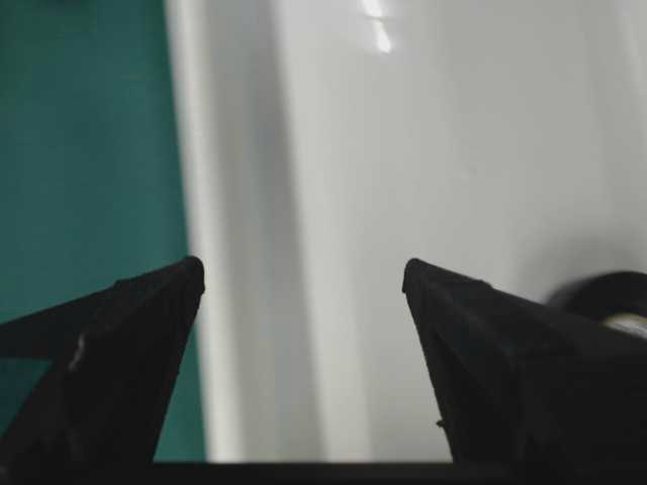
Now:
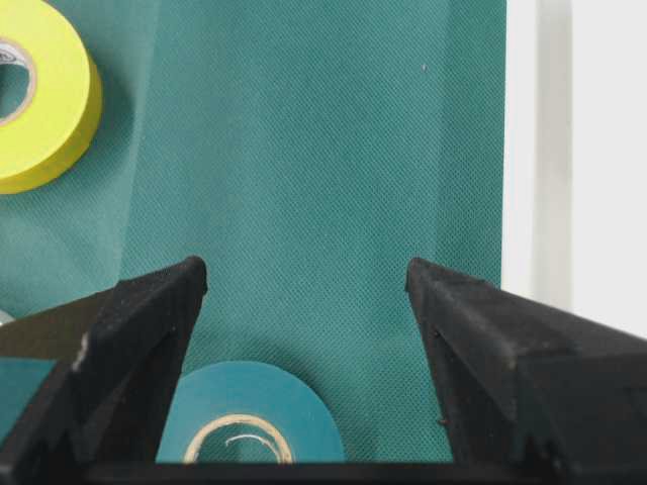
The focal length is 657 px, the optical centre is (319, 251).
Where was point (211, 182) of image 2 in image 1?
out of view
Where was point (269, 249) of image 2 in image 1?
out of view
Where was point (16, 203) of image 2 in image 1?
out of view
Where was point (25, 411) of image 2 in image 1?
on the gripper
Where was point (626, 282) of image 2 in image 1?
[353, 267]
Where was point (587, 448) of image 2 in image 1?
on the gripper
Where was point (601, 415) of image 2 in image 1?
on the gripper
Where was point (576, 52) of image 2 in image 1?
[285, 47]
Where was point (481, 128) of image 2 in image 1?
hidden
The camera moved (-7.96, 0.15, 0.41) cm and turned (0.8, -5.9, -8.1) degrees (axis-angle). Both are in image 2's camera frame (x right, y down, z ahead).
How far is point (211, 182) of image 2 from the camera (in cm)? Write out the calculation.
In image 1: out of view, so can't triangulate
Estimated depth ≈ 25.2 cm
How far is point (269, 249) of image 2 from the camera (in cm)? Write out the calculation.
In image 1: out of view, so can't triangulate
Estimated depth ≈ 24.9 cm
